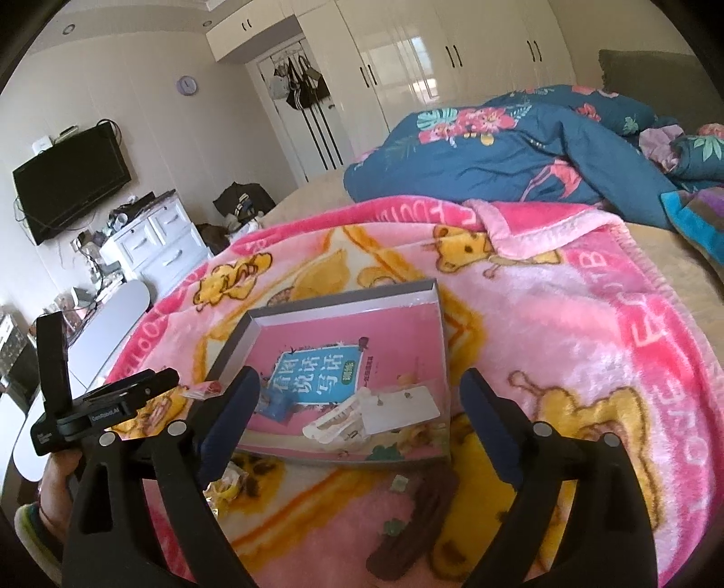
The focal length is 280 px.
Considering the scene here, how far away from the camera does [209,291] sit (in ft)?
2.008

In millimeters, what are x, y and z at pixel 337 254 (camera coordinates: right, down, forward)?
(-46, -88, 568)

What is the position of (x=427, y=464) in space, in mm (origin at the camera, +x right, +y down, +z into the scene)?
(53, 131, 185)

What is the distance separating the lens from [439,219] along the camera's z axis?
0.478 meters

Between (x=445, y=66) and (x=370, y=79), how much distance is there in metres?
0.688

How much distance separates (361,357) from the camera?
1.068ft

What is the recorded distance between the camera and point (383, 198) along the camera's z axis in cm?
55.6

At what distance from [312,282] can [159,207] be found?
4.498 feet

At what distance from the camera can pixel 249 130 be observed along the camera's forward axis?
2.457 m

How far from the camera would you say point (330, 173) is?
1.501 m

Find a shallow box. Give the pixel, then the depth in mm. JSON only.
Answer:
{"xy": [337, 303], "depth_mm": 395}

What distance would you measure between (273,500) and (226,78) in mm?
3420

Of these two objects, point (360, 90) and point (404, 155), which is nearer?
point (404, 155)

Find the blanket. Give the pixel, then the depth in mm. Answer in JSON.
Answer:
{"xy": [566, 317], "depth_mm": 247}

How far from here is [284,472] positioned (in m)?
0.230

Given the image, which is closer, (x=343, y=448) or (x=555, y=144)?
(x=343, y=448)

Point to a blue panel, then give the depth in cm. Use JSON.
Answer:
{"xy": [317, 378], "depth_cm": 32.0}

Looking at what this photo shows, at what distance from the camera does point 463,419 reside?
225 mm

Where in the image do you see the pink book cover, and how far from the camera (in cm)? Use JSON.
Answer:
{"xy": [385, 326], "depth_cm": 35.8}

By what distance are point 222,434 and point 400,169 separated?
58.7 centimetres

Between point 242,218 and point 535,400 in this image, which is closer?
point 535,400
